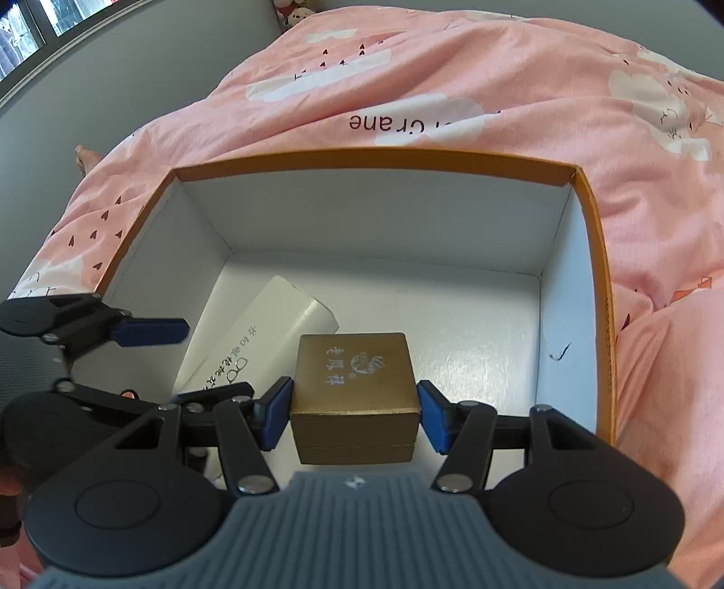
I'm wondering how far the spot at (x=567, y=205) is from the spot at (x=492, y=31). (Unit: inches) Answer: 12.3 in
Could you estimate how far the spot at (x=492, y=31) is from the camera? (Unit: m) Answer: 0.295 m
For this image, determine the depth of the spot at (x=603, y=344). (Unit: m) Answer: 0.115 m
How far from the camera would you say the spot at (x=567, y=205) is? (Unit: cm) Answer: 17.0 cm
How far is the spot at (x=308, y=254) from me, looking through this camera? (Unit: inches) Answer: 11.9 in
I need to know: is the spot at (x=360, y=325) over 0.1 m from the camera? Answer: Yes
